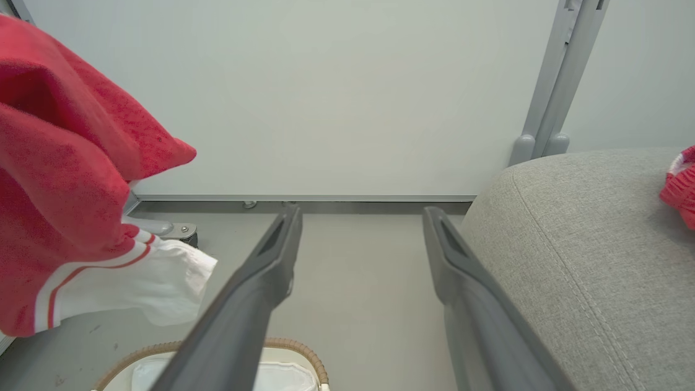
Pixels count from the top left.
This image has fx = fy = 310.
Q1. What depth does the camera see the surface at (124, 246) at? Report lengths in millimeters. Just the number.
A1. 182

Q2. Can you tell how far the surface at (285, 182) is from the camera? Report lengths in millimeters. Just the number.
A2. 739

Q3. Tell me which of the surface at (591, 48) and the surface at (148, 250) is more distant from the lens.
A3. surface at (591, 48)

Q4. The surface at (487, 70) — depth? Report lengths in millimeters. Just the number.
A4. 545

Q5. Relative to the camera, is the surface at (110, 144) farther off than the surface at (422, 365)? True or false?
A5. false

Q6. dist the surface at (110, 144) to the surface at (591, 48)? Report lengths in millimeters. Just the number.
A6. 690

Q7. how far away is the surface at (422, 365) from the surface at (487, 70)
Report lengths in millimeters. Just the number.
A7. 530

